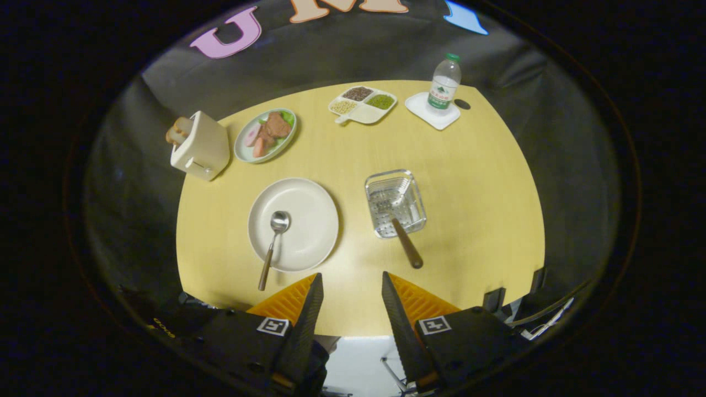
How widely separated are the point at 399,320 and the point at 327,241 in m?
0.262

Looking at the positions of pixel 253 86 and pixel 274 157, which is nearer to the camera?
pixel 274 157

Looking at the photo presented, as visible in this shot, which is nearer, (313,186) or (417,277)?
(417,277)

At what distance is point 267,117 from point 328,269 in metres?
0.519

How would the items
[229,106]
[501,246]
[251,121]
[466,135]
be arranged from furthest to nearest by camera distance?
[229,106]
[251,121]
[466,135]
[501,246]

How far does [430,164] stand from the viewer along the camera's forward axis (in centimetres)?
36.4

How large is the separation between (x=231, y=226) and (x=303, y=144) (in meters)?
0.303

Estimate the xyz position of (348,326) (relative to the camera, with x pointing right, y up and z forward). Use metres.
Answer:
(-0.015, -0.269, 0.276)

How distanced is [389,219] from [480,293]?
0.271 meters

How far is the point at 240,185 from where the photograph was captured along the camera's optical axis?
1.349 feet

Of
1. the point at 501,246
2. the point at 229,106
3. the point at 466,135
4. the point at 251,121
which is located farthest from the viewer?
the point at 229,106

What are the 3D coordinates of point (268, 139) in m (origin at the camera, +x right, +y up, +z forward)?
(-0.231, 0.199, 0.405)

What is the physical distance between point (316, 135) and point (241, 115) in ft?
1.378

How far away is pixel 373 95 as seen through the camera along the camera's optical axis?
434 mm

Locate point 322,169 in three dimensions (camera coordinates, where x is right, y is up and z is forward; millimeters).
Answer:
(-75, 94, 391)

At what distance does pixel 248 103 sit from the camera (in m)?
0.560

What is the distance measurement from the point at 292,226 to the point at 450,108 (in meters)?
0.549

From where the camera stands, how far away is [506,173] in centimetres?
33.6

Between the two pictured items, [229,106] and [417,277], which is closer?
[417,277]

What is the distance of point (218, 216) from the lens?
392 mm

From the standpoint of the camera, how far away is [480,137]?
0.371m

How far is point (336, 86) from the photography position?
1.611ft

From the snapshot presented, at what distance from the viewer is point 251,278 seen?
0.330 metres
